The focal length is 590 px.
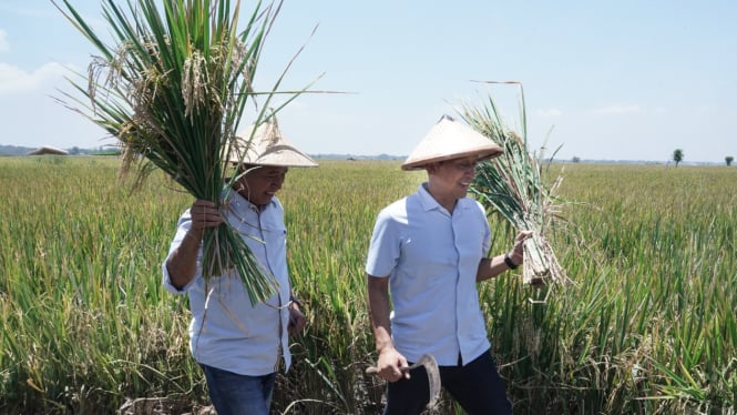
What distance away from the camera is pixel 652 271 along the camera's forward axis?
301 centimetres

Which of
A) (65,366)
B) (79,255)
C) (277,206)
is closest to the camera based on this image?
(277,206)

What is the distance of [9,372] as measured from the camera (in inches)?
99.6

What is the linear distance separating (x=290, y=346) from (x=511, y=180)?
3.79ft

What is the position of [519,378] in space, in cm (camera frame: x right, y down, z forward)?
(61, 69, 236)

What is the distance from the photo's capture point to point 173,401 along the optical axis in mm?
2605

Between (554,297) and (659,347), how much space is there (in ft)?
1.43

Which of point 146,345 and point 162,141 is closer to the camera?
point 162,141

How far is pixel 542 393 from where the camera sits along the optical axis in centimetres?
232

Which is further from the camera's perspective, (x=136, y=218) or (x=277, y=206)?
(x=136, y=218)

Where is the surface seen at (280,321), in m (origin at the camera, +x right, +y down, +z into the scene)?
(-0.29, 0.38, 1.95)

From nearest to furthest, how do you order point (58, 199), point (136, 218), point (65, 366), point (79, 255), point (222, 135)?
1. point (222, 135)
2. point (65, 366)
3. point (79, 255)
4. point (136, 218)
5. point (58, 199)

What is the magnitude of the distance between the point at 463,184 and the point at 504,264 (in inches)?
15.5

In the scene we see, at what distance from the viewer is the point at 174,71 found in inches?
67.4

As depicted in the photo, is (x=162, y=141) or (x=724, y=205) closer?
(x=162, y=141)

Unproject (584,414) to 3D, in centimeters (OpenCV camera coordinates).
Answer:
(85, 81, 230)

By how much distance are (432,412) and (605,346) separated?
2.47ft

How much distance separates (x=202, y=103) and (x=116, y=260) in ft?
6.49

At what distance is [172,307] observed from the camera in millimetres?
2838

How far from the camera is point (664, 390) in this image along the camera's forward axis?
2016 millimetres

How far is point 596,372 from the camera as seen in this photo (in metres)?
2.17

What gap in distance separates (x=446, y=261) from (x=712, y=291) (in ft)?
4.14

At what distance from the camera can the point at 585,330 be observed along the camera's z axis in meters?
2.39
